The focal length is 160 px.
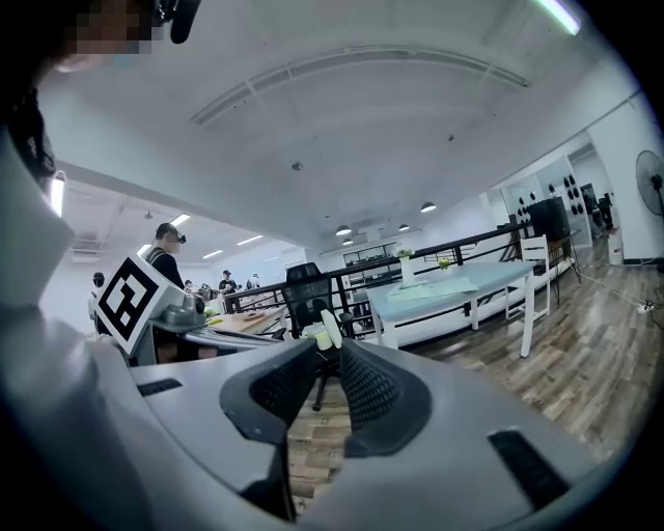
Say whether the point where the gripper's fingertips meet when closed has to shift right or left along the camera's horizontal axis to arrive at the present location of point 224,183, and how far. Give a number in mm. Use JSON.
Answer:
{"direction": "left", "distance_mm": 1761}

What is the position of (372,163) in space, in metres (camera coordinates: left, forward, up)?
(-1.041, 3.521, 2.543)

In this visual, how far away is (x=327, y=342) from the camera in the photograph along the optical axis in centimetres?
115.3

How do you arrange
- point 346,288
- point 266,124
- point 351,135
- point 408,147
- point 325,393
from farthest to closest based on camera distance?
point 408,147 > point 351,135 > point 266,124 > point 346,288 > point 325,393

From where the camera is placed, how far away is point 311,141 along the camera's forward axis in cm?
261.6

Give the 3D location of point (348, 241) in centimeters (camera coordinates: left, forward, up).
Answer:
(-77.8, 748.4, 107.8)

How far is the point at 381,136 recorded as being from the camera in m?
2.745

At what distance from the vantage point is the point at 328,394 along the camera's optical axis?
3.879ft

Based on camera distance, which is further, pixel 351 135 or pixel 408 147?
pixel 408 147

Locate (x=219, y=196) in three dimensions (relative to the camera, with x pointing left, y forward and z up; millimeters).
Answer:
(1782, 2064, 1061)

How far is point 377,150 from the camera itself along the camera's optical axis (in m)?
3.135

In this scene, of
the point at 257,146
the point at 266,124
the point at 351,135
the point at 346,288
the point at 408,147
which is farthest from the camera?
the point at 408,147

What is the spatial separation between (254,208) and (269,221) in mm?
629

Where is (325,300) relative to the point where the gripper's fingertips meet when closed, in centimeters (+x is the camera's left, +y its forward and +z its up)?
(6.1, 146.0, -32.2)

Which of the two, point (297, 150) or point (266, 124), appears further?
point (297, 150)

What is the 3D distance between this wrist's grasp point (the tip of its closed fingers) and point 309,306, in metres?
1.518

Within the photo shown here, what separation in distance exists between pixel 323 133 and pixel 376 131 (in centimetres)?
110.6

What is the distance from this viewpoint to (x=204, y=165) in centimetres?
168.0

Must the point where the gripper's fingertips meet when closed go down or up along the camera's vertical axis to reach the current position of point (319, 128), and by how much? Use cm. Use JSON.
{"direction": "up", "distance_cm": 255.8}

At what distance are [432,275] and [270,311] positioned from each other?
1.659 m

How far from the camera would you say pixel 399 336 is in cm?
176.9

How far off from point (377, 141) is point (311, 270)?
3260 mm

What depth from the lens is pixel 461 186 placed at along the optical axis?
12.686 ft

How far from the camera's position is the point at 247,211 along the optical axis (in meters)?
2.771

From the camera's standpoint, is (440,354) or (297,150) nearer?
(440,354)

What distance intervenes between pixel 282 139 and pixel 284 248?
14.050 ft

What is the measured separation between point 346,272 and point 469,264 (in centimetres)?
130.4
